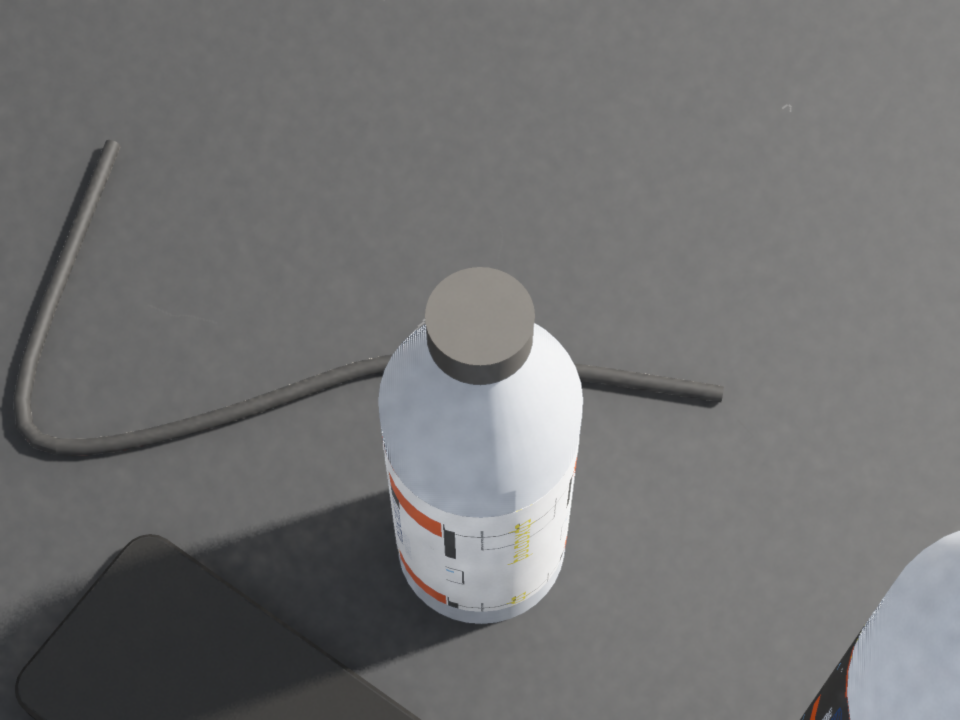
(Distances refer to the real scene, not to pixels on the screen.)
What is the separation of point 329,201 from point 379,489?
0.13 meters

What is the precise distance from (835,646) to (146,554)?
25.2 cm

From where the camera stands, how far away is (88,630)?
24.42 inches

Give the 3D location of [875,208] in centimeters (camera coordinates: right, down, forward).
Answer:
(16.0, -6.1, 70.3)

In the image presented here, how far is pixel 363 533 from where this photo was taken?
0.64 m

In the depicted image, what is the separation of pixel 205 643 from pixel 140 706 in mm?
31

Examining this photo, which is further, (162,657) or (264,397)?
(264,397)

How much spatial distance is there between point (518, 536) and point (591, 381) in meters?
0.13

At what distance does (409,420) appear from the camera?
1.664 feet

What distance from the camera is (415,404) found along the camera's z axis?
1.649 feet

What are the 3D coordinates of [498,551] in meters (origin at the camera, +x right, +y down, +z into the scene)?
(0.006, 0.062, 0.558)

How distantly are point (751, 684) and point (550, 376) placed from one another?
0.18 metres

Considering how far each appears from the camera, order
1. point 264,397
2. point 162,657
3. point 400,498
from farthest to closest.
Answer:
point 264,397, point 162,657, point 400,498

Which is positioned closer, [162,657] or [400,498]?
[400,498]

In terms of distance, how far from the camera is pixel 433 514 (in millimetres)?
536

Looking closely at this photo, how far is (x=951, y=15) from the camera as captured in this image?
744 mm

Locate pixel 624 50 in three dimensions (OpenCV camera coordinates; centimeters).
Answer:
(6.1, -13.1, 73.7)

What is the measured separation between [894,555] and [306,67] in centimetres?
31.3

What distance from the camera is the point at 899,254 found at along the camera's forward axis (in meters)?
0.69

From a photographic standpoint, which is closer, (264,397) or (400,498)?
(400,498)

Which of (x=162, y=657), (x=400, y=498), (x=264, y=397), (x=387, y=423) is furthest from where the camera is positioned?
(x=264, y=397)

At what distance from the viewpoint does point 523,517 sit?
0.54m

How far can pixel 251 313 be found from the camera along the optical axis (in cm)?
68.4
